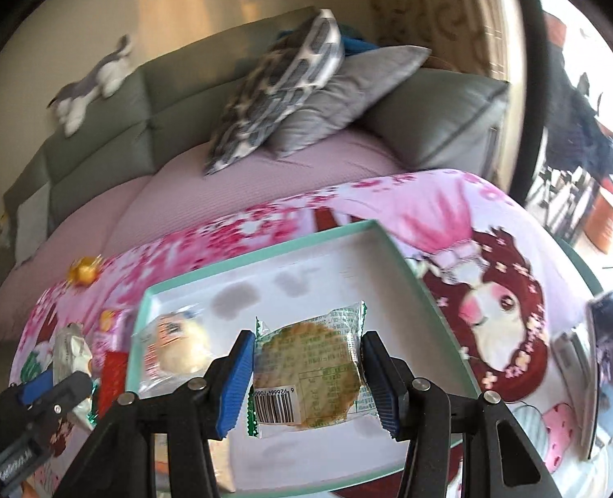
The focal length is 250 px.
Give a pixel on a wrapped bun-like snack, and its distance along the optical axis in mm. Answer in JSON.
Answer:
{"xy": [177, 345], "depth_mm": 182}

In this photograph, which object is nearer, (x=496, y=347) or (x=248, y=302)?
(x=496, y=347)

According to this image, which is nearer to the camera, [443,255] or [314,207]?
[443,255]

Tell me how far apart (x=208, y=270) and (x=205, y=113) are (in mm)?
787

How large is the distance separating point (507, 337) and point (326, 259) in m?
0.210

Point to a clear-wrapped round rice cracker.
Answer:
(307, 376)

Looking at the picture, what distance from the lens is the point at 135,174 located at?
32.97 inches

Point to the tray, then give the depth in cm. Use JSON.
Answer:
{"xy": [260, 255], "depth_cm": 27.3}

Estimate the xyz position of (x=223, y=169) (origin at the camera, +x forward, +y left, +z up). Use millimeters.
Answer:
(505, 179, 174)

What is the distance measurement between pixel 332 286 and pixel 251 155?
0.386 m

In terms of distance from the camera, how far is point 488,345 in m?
0.167

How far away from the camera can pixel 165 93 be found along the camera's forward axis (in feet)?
2.521

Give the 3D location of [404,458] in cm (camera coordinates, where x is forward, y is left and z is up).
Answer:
(12.3, -7.2, -14.9)

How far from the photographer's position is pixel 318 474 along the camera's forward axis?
5.02 inches

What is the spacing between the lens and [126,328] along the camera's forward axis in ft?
0.848

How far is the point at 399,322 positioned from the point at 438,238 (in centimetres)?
12.6

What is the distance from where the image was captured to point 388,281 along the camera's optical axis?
0.789 feet

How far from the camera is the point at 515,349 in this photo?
0.508 feet

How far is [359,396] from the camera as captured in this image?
3.35 inches

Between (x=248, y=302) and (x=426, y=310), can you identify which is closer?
(x=426, y=310)
